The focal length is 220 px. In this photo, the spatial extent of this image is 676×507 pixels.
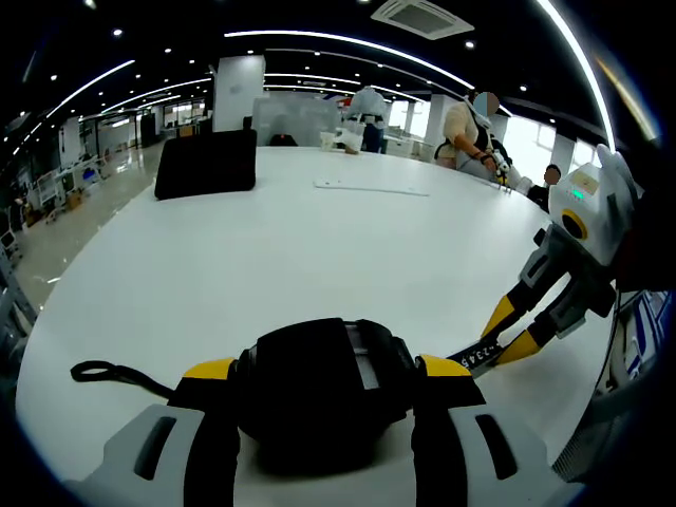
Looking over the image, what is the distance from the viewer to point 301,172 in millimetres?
589

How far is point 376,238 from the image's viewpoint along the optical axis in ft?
1.086

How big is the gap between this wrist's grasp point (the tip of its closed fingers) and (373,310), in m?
0.104

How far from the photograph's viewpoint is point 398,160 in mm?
1028

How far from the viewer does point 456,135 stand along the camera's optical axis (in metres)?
1.156

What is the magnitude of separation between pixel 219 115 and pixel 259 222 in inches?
200.50

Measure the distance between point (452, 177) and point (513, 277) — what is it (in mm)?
823

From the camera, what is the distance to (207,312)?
0.183m

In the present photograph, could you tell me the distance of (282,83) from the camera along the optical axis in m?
4.852

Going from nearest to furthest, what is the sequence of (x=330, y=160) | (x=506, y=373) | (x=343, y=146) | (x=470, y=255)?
1. (x=506, y=373)
2. (x=470, y=255)
3. (x=330, y=160)
4. (x=343, y=146)

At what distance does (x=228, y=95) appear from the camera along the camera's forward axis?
3.524 m

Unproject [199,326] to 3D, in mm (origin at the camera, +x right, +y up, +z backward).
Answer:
(-120, -63, -168)

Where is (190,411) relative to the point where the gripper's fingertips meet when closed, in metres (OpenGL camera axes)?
(-0.053, 0.005, 0.064)

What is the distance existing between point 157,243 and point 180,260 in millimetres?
72

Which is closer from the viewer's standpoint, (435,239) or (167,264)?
(167,264)

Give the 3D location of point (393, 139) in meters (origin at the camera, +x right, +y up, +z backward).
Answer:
(0.994, 1.914, -3.225)

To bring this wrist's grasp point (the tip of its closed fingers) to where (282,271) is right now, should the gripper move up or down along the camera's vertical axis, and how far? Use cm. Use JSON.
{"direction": "up", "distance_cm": 4.1}

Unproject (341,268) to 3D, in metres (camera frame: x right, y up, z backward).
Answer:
(0.010, -0.014, -0.260)

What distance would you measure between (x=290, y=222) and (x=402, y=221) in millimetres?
204

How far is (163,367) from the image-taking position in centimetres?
12.6

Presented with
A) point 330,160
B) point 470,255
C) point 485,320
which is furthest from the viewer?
point 330,160

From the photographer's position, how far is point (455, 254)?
32.5cm

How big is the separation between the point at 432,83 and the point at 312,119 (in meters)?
5.422

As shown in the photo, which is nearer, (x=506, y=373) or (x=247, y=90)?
(x=506, y=373)

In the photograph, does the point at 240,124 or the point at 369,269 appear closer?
the point at 369,269

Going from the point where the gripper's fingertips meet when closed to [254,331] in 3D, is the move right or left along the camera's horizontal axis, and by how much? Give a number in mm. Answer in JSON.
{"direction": "left", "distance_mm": 72}

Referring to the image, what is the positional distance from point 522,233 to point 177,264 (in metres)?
0.813
